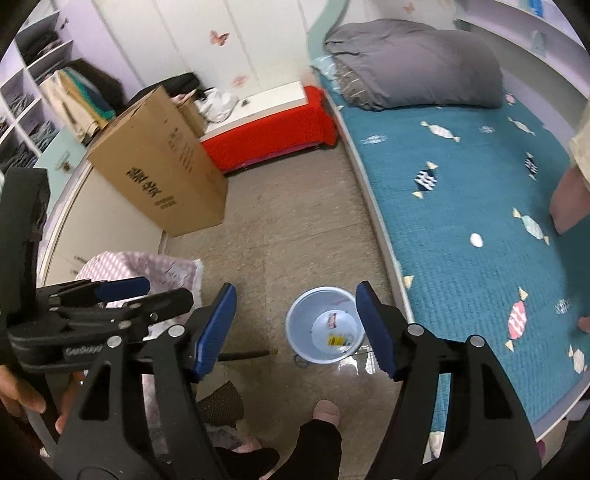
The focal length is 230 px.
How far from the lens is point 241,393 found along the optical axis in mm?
797

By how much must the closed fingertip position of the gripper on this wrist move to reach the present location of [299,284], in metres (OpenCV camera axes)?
(0.012, 0.224, 0.887)

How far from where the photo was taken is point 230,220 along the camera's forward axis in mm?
1340

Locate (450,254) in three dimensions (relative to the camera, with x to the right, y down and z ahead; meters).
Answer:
(0.395, 0.069, 0.484)

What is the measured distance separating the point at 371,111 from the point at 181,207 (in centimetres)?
111.1

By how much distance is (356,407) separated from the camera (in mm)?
664

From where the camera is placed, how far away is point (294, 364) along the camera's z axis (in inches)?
32.63

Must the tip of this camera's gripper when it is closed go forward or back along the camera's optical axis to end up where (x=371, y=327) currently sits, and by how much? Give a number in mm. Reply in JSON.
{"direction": "back", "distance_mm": 40}

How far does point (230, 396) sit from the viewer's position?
56.0 cm

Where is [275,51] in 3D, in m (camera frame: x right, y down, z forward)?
(-0.130, -1.110, 1.114)

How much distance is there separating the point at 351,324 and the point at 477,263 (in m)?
0.550

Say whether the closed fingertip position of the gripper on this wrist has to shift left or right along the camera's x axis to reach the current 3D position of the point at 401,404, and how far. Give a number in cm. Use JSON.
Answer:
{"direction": "right", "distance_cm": 2.8}

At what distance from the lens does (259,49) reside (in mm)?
1093

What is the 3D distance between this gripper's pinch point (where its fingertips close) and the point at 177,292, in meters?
0.081

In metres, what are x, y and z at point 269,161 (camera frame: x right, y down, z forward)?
(-0.189, -0.456, 1.524)

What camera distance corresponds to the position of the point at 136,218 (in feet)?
3.747

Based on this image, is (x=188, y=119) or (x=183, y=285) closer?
(x=183, y=285)

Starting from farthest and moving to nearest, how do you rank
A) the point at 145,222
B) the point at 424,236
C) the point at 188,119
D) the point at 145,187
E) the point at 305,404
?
the point at 145,222 > the point at 188,119 > the point at 145,187 > the point at 305,404 > the point at 424,236

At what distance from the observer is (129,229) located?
3.518 feet

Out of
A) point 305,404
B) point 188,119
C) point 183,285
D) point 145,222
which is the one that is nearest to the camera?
point 183,285

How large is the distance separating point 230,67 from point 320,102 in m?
0.645

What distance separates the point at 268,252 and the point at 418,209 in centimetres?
77.4

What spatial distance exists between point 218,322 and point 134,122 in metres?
1.003

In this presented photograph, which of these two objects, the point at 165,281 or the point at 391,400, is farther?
the point at 391,400

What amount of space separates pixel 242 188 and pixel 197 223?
36.9 cm

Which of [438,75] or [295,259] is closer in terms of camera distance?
[438,75]

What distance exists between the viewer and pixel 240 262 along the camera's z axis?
3.822 feet
